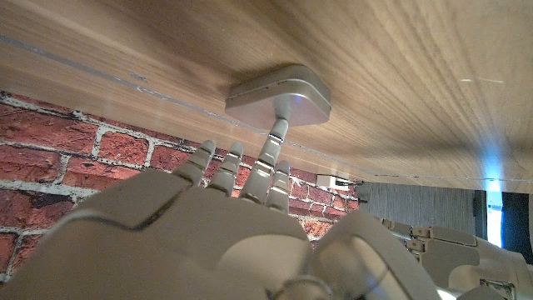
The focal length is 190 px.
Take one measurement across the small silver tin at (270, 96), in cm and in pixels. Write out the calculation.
Actual span ≈ 9.2 cm
Opposite edges: (226, 101), (329, 91)
Span in the image = sqrt((329 - 226)^2 + (101 - 91)^2) = 103 px
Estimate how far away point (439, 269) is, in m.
0.232
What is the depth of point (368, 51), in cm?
10.9
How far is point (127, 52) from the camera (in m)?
0.149
